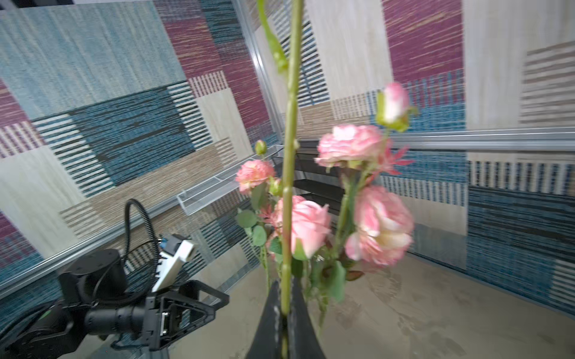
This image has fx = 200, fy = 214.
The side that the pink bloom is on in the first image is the right.
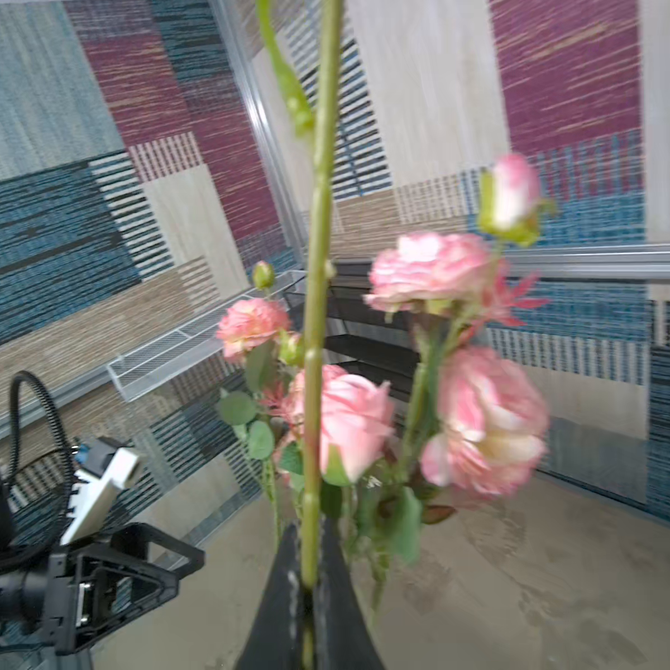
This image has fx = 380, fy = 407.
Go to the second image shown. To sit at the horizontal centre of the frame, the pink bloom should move left.
